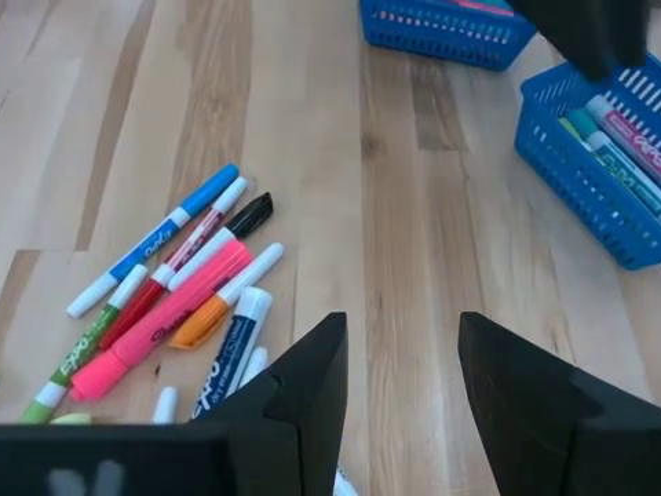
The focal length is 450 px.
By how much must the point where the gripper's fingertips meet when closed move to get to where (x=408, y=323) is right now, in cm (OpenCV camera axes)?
(3.1, 2.8, 16.8)

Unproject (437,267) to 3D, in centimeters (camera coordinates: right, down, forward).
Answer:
(7.1, 1.3, 29.4)

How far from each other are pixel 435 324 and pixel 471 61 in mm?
232

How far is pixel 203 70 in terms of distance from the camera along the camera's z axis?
0.37 meters

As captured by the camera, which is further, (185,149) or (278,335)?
(185,149)

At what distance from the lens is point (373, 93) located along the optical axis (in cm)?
36.1

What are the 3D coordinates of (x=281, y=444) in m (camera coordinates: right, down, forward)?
(-0.005, 0.022, 0.051)

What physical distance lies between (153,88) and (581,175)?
32.0 centimetres

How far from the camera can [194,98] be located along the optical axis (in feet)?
1.16

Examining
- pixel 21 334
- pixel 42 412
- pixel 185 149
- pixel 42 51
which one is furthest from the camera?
pixel 42 51

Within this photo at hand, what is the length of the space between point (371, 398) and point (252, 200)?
153 millimetres

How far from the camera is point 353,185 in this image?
0.32 meters

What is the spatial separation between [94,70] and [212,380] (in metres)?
0.27

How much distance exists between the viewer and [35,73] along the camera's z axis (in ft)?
1.18

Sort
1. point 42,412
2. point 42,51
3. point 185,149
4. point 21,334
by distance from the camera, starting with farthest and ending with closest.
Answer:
point 42,51
point 185,149
point 21,334
point 42,412

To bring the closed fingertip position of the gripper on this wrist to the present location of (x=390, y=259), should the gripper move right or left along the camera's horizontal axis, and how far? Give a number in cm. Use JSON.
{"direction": "right", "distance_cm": 2.2}

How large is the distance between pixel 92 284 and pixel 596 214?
32.5cm

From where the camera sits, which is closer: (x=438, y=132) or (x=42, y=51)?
(x=438, y=132)

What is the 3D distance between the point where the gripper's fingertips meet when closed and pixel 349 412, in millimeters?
163

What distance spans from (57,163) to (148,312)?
13.6 centimetres

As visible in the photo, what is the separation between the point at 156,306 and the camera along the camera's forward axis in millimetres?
275

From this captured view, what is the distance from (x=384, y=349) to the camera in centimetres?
26.9

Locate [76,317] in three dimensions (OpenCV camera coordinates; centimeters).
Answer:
(-14.9, 4.1, 27.2)

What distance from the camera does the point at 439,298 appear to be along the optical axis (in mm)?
284

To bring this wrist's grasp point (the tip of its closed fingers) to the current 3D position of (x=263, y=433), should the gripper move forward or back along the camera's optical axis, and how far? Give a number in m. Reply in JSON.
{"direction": "back", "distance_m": 0.063}

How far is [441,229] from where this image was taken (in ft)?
1.01

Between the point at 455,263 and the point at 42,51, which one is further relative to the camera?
the point at 42,51
